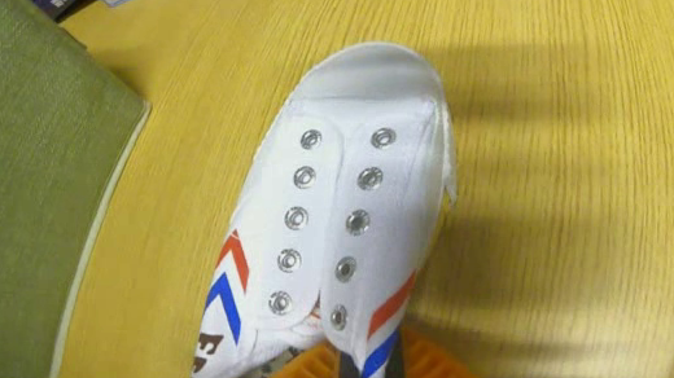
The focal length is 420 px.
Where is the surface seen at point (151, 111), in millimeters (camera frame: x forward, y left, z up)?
(298, 142, 65)

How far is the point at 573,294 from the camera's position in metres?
0.146

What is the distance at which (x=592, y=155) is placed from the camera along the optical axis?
0.541 feet

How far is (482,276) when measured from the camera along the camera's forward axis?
165 mm

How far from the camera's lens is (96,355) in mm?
227

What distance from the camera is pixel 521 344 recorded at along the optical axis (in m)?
0.146

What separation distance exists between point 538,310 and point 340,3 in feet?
0.822

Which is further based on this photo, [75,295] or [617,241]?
[75,295]

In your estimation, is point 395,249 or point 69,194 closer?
point 395,249

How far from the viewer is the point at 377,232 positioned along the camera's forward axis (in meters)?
0.133

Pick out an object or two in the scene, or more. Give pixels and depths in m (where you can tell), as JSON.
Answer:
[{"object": "white canvas shoe", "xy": [331, 207]}, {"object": "wooden table", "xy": [573, 13], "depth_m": 0.198}]

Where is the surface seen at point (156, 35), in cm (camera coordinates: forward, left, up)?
(35.0, 17.3, 16.1)

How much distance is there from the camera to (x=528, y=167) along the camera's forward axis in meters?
0.175

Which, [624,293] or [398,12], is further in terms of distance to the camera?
[398,12]

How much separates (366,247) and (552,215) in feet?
0.285

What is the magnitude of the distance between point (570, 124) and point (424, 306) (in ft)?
0.381

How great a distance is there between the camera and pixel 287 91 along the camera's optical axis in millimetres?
250

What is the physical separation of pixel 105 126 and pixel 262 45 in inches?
5.00
